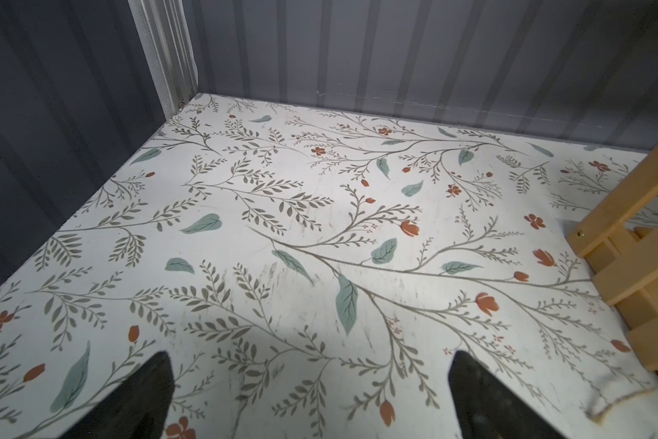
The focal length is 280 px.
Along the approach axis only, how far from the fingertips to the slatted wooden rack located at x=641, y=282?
Around 7.6 centimetres to go.
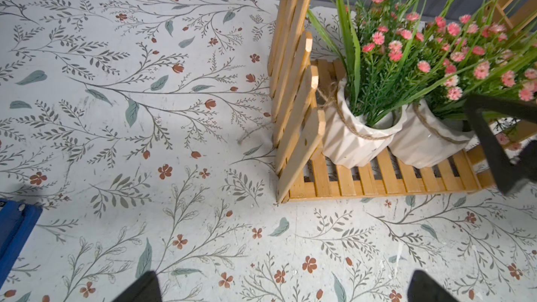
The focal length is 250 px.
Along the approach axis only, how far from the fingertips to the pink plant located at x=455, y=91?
Around 15.3 centimetres to go.
